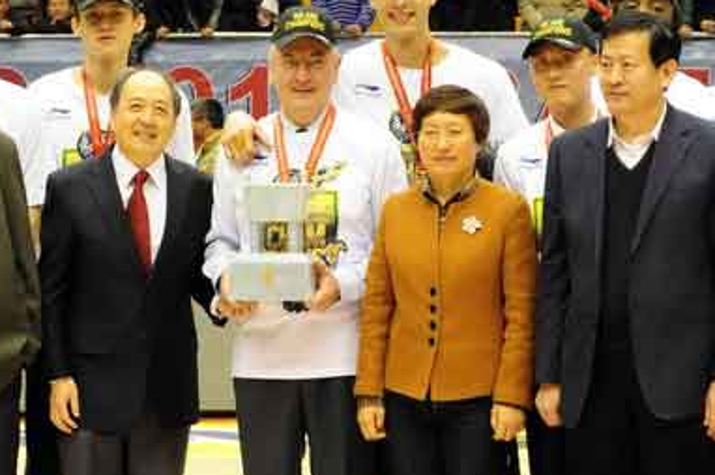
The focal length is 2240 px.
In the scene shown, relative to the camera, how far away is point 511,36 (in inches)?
580

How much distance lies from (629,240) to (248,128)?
137cm

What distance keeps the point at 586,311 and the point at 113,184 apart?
1.64 meters

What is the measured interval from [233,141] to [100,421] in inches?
39.7

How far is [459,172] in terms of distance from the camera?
699 centimetres

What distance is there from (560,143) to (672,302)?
634 mm

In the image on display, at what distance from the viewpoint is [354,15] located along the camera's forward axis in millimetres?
16458

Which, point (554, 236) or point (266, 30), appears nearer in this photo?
point (554, 236)

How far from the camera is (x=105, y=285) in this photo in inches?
286

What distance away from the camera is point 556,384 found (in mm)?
6817

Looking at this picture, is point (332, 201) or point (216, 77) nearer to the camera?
point (332, 201)

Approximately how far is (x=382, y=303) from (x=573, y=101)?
3.07 feet

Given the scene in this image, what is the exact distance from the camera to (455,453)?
22.9 feet

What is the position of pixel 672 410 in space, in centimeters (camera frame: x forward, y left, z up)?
(662, -93, -51)

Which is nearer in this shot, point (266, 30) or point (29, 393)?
point (29, 393)

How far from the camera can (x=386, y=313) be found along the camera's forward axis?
7048 mm

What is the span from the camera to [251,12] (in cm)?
1705

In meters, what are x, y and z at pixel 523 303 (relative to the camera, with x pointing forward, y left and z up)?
(6.93, -0.51, -0.21)

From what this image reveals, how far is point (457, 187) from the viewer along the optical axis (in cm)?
703

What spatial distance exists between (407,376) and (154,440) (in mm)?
919

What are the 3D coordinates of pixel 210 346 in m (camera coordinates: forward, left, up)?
(13.90, 0.91, -0.68)
